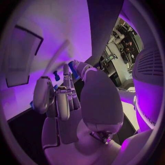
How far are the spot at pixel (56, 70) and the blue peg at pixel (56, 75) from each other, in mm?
12 mm
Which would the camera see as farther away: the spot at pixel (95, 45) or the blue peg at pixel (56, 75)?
the spot at pixel (95, 45)
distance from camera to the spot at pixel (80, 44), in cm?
10.2 cm
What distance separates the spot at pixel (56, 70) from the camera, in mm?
113 mm
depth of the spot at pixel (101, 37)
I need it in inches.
5.0 in
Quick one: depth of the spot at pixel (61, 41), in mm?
63 mm
